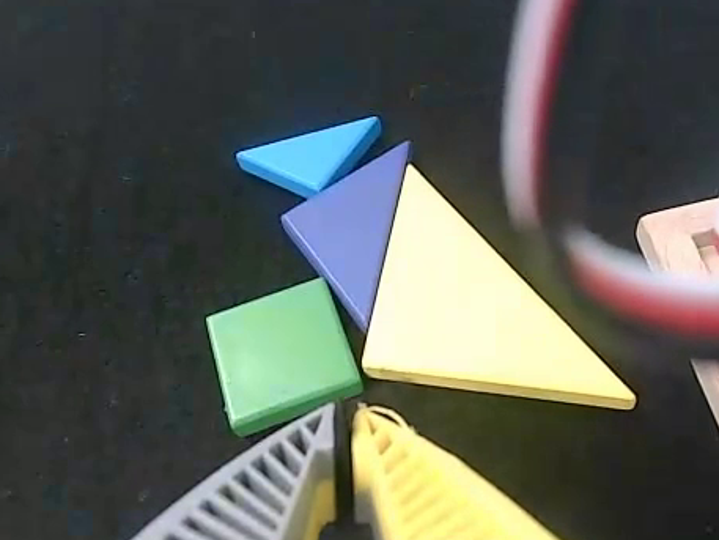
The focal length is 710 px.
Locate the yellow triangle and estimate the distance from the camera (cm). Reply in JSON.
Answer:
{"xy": [466, 310], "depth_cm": 17.8}

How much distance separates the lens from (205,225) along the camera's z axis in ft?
0.73

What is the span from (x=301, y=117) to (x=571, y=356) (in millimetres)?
122

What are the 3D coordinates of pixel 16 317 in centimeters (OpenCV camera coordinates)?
(-10.2, 1.4, 21.8)

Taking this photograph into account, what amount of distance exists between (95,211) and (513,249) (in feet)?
0.44

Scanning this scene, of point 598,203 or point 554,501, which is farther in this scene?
point 598,203

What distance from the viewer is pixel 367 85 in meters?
0.24

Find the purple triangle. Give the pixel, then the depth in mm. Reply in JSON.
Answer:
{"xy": [351, 221], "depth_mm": 201}

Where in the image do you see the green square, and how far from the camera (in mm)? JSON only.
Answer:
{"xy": [282, 353], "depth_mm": 182}

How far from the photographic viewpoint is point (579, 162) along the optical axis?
205 mm

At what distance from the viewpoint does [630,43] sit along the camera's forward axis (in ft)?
0.74

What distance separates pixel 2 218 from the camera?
24.2 centimetres

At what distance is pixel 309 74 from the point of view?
0.25 m

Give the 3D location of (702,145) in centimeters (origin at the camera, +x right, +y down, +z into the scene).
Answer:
(9.7, -3.5, 20.0)

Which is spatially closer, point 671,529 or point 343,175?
point 671,529

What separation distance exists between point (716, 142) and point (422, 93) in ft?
0.29

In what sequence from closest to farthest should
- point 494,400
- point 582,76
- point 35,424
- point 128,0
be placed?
point 494,400, point 35,424, point 582,76, point 128,0

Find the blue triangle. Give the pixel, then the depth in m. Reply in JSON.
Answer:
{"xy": [313, 156], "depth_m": 0.217}

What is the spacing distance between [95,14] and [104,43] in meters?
0.02

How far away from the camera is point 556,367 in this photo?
16.6cm

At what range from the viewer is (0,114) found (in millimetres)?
271
